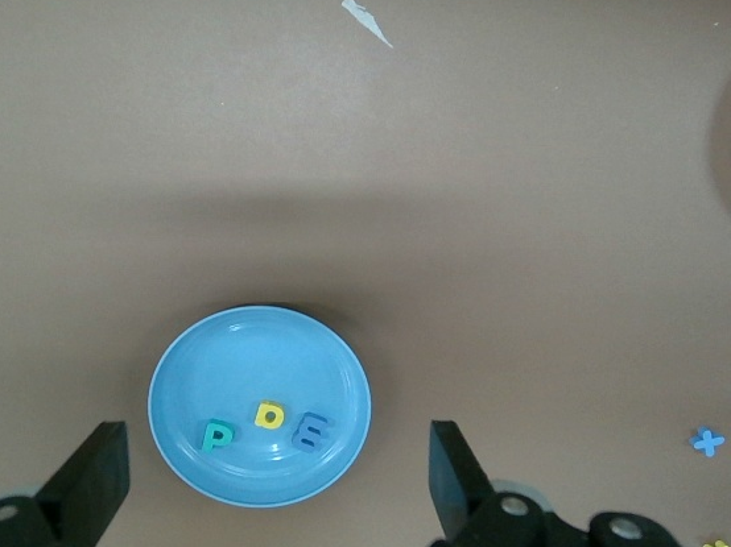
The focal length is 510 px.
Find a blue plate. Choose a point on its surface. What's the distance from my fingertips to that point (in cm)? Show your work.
Where the fingertips would meet: at (280, 432), depth ≈ 16.4 cm
Blue plate: at (260, 397), depth ≈ 47.3 cm
Ahead = object depth − fingertip depth = 47.3 − 16.4 = 30.9 cm
Right of the fingertips ≈ -3.8 cm
Down from the fingertips ≈ 8.4 cm
Straight-line distance = √(ahead² + right² + down²) = √(30.9² + (-3.8)² + 8.4²) = 32.2 cm
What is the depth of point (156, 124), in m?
0.428
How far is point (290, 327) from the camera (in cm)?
45.9
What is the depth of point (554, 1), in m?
0.419
